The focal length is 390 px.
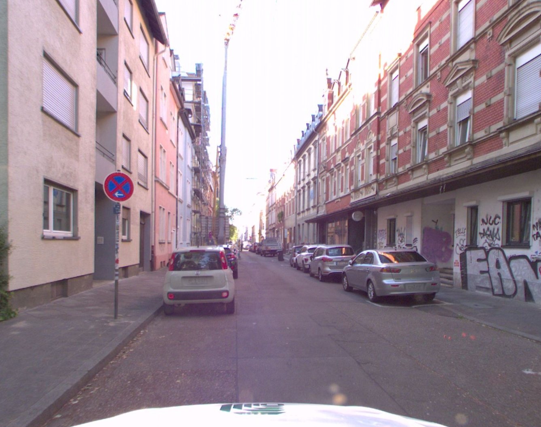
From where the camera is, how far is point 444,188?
558 inches

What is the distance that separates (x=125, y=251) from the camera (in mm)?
15022

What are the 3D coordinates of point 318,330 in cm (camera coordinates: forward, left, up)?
(692, -84, -209)

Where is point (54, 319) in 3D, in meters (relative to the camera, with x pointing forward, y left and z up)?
(6.84, 4.01, -1.94)

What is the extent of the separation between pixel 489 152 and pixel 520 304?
4768mm

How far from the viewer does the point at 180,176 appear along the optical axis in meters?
31.2

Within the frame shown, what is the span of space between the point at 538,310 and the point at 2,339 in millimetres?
10990

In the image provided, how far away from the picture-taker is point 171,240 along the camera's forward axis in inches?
1041

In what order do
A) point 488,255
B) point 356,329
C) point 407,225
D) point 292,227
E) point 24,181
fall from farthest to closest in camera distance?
point 292,227, point 407,225, point 488,255, point 24,181, point 356,329

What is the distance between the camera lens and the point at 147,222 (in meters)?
20.0

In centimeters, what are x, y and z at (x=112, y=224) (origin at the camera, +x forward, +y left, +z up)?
(1393, 580, -40)

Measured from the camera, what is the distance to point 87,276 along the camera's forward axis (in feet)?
36.6

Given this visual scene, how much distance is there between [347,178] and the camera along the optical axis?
2844 centimetres

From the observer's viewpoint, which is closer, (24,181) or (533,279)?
(24,181)

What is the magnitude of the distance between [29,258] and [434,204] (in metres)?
14.8

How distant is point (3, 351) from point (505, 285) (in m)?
12.1

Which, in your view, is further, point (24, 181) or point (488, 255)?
point (488, 255)

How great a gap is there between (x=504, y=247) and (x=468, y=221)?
1979mm

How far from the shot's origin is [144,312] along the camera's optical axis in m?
7.99

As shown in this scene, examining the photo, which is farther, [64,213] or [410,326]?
[64,213]

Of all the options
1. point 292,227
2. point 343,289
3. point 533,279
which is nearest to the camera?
point 533,279

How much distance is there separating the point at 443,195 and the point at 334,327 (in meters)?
10.1

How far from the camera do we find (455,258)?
46.0 ft
